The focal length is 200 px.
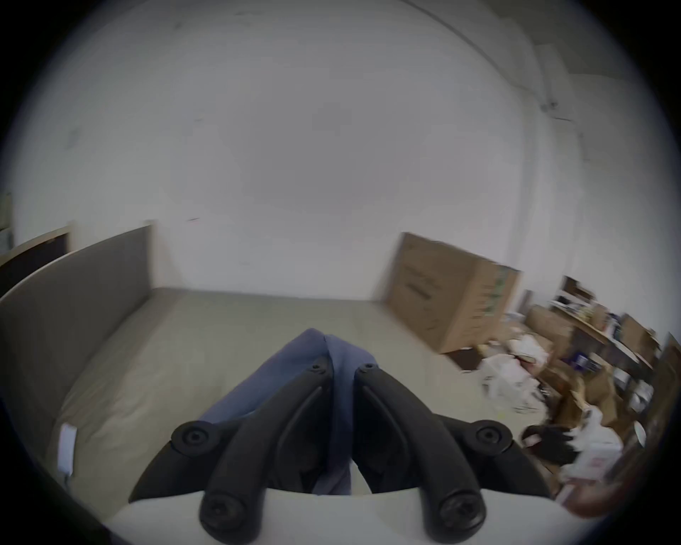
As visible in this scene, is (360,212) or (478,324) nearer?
(478,324)

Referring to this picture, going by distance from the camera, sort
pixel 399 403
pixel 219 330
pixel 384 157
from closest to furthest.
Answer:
pixel 399 403, pixel 219 330, pixel 384 157

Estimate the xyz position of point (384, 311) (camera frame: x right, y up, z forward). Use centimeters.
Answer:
(28.1, -24.4, 125.9)

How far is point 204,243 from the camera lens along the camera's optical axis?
3.034 feet

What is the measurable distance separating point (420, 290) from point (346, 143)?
92.2 cm

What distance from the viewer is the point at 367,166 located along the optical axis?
105.1 centimetres

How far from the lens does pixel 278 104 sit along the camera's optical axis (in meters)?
0.79

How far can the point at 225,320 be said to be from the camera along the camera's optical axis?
80.5cm

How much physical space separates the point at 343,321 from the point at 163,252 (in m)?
1.10

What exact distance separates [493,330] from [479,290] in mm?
463

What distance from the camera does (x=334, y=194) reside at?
1.06 metres

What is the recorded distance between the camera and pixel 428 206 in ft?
4.13

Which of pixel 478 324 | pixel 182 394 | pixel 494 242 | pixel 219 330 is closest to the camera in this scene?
pixel 182 394

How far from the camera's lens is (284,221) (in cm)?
103.0

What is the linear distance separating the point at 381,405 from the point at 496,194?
2.14m

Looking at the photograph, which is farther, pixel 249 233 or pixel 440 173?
pixel 440 173

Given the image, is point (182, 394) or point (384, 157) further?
point (384, 157)

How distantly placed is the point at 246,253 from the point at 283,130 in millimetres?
690

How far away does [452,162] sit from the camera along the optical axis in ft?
3.90

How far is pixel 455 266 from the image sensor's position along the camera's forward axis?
854mm

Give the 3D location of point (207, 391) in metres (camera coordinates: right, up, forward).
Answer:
(-0.394, -0.351, 0.443)

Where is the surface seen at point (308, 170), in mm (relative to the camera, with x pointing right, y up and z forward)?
(-173, 542, 972)

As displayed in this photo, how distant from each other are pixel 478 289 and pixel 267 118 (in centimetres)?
134.6
